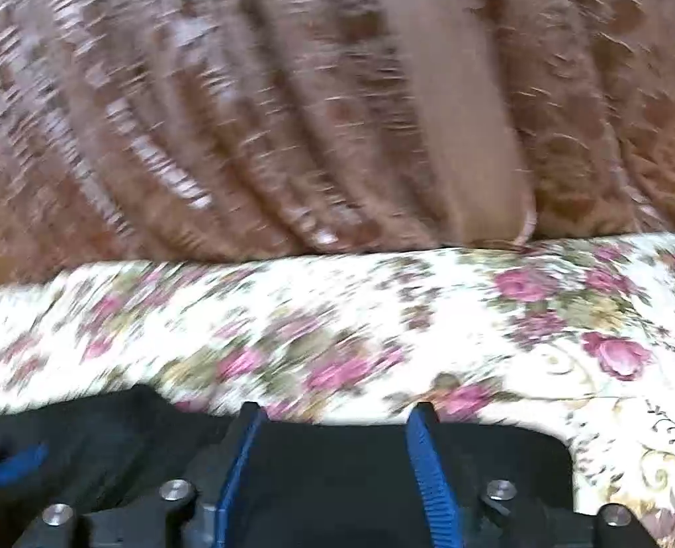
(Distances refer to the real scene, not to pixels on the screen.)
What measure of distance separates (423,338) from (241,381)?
169 mm

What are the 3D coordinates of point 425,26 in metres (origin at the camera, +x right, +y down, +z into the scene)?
(0.090, -0.256, 0.355)

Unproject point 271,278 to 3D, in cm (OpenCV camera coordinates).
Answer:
(-8.7, 0.6, 53.6)

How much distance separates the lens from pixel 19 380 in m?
0.452

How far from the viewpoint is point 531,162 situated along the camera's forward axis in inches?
17.52

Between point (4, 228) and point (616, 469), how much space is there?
3.546 feet

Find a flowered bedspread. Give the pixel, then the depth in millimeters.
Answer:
(644,344), 278 millimeters

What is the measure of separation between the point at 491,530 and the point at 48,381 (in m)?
0.565

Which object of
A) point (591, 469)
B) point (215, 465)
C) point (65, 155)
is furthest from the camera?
point (65, 155)

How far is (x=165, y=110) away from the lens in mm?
505

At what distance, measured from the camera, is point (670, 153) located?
1.204 ft

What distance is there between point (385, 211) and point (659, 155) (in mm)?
381

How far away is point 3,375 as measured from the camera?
463 millimetres

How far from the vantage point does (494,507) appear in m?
0.068

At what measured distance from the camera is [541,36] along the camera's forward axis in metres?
0.350

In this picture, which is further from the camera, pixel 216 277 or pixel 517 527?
pixel 216 277

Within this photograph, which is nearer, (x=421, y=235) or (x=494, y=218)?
(x=494, y=218)

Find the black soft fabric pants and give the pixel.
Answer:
[386,509]

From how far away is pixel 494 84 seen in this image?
0.364 m
